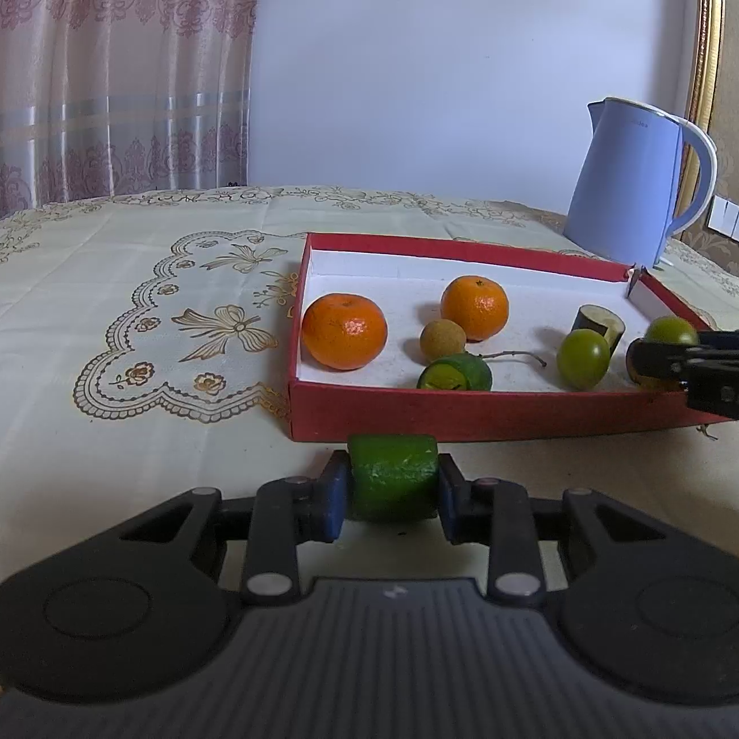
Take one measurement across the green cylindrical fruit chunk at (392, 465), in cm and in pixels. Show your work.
Physical size ≈ 3.1 cm
Edge pixels: (392, 435), (392, 522)
Apparent size = 522 - 435 = 87 px
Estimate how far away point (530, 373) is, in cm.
25.0
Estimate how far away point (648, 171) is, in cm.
45.1
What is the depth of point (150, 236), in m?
0.38
